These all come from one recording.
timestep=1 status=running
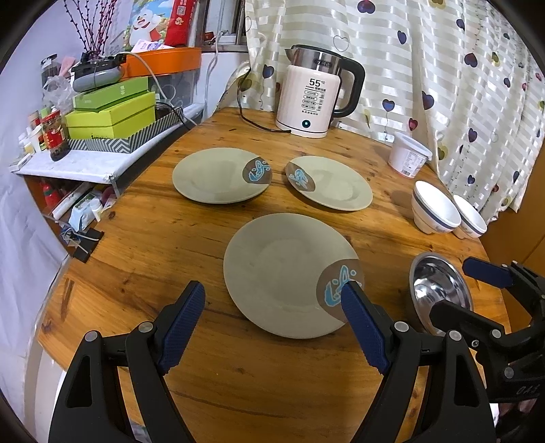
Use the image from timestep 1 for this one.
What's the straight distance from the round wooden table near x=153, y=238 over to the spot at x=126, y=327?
11.1 centimeters
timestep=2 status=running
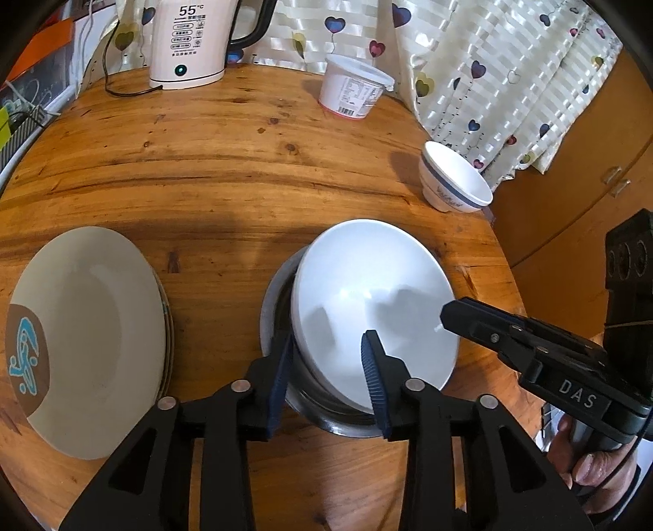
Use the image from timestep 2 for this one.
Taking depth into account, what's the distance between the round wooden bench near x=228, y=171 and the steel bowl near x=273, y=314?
16.6 centimeters
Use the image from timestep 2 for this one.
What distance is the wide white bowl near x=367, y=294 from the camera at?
17.0 centimeters
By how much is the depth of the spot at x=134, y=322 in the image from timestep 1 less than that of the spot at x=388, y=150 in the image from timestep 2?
18.8 centimeters
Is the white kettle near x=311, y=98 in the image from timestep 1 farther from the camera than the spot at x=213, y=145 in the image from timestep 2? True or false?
true
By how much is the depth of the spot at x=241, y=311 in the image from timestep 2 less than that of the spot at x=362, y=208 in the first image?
12.1 centimeters
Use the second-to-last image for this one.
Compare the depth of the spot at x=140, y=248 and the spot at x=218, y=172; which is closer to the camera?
the spot at x=140, y=248
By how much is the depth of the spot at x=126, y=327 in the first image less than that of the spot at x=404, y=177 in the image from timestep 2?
16.9 centimeters
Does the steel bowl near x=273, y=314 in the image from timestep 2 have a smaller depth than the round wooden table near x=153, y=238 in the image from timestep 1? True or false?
true
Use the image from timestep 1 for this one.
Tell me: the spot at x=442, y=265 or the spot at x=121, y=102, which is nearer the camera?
the spot at x=442, y=265
